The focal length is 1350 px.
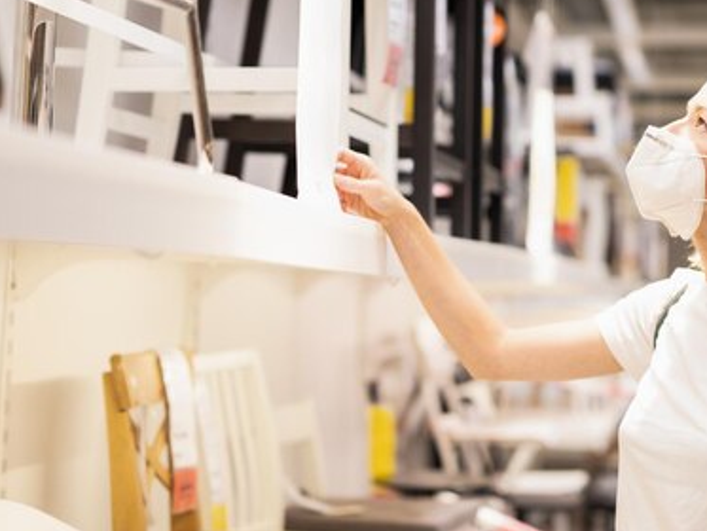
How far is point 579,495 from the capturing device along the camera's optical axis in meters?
5.17

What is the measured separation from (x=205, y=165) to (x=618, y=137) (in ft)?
19.6

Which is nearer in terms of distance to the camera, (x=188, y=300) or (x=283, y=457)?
(x=188, y=300)

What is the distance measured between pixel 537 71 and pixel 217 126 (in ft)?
6.13

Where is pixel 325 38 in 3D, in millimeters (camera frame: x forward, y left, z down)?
(2107, 44, -354)

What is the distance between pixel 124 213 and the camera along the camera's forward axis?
1.23 meters

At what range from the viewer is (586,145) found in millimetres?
6404

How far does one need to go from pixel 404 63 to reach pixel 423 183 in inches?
10.9

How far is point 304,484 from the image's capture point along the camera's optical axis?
413 centimetres

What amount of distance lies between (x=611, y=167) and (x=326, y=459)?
2962 mm

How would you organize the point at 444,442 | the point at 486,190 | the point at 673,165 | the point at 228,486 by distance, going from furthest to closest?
the point at 444,442
the point at 486,190
the point at 228,486
the point at 673,165

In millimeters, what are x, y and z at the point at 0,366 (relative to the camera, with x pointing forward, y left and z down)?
(2615, 669, 192)

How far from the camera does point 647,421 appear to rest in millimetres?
1919

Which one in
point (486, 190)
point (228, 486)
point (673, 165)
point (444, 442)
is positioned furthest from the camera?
point (444, 442)

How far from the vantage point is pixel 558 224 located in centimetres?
604

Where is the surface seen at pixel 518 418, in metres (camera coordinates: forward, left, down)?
(6.26, -0.77, 0.71)

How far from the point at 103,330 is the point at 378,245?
1080mm

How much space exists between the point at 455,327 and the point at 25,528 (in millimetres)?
792

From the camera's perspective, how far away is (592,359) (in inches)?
87.5

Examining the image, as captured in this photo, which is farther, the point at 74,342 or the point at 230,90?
the point at 74,342

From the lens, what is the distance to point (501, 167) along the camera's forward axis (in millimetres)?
4363

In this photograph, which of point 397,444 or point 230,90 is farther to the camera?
point 397,444

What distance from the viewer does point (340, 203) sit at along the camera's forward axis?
7.04ft
